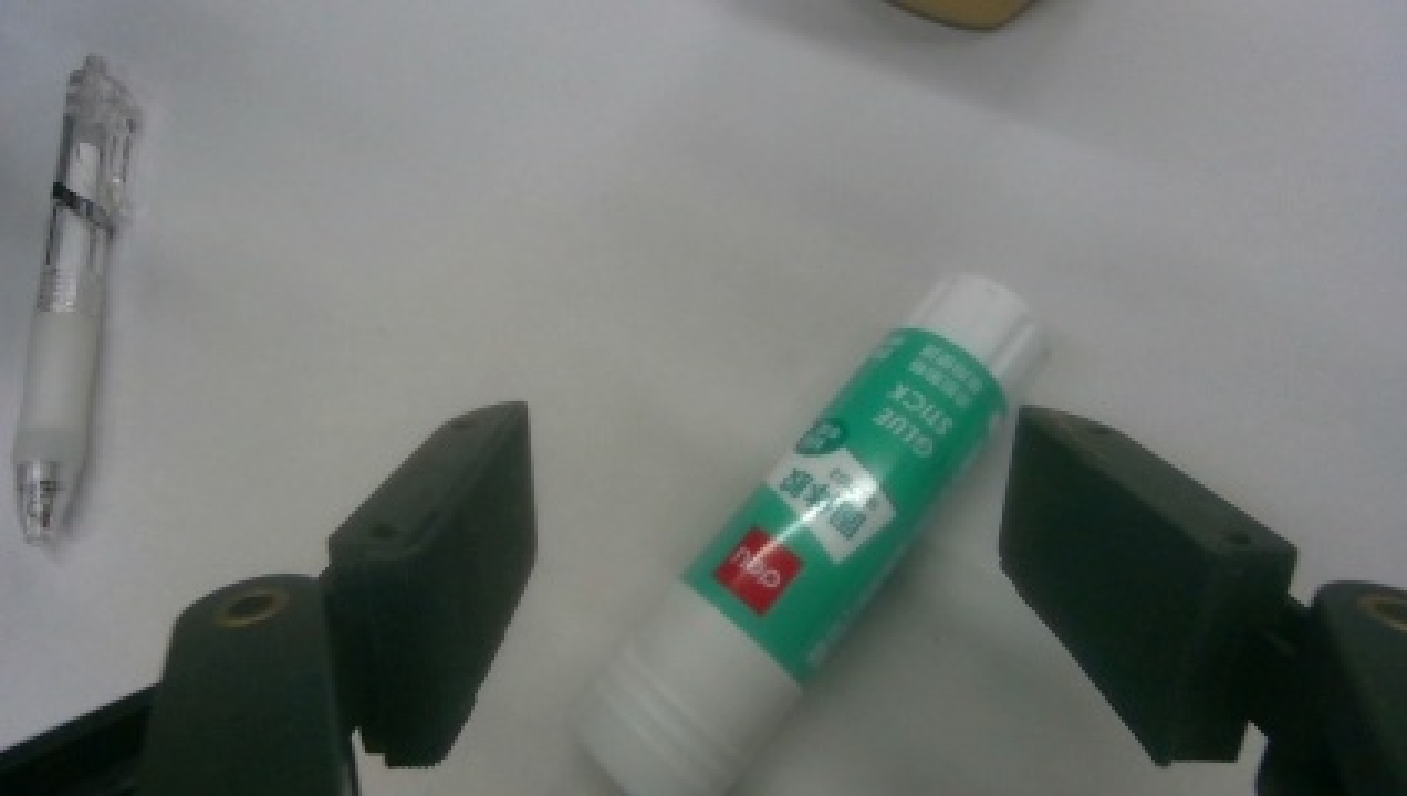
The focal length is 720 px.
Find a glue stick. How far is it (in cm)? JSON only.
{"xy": [695, 691], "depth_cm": 9.9}
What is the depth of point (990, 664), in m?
0.118
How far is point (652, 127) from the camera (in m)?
0.179
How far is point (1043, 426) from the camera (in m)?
0.087
